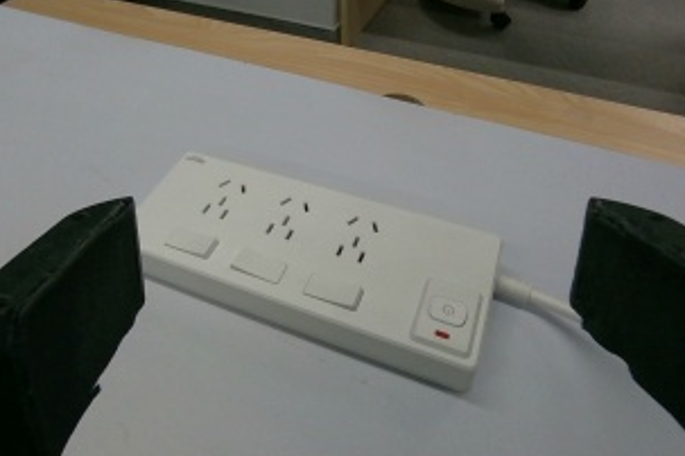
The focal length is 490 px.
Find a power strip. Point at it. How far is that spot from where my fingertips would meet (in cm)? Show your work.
Where the fingertips would meet: pixel (350, 213), depth: about 11.2 cm
Power strip: pixel (319, 258), depth: about 27.2 cm
Ahead = object depth - fingertip depth = 27.2 - 11.2 = 16.0 cm
Right of the fingertips: about -0.4 cm
Down from the fingertips: about 3.4 cm
Distance = sqrt(ahead^2 + right^2 + down^2) = sqrt(16.0^2 + (-0.4)^2 + 3.4^2) = 16.4 cm
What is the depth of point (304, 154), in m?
0.371
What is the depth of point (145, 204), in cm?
30.7
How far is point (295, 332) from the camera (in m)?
0.267
